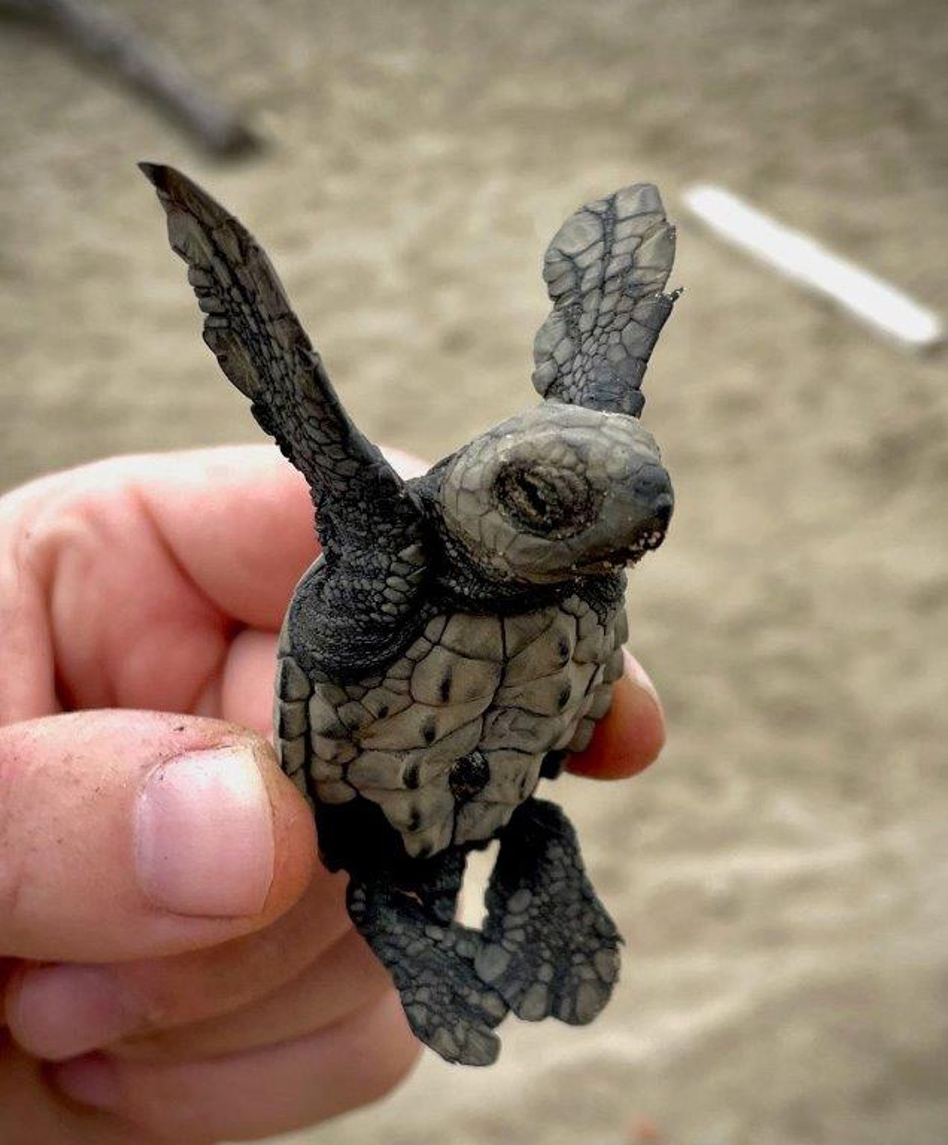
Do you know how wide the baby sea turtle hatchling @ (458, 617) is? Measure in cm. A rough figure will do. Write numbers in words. Three centimetres
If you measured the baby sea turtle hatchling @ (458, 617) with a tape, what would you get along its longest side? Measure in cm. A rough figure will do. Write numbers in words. Eight centimetres
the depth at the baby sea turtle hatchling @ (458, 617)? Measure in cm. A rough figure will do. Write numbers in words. Seventeen centimetres
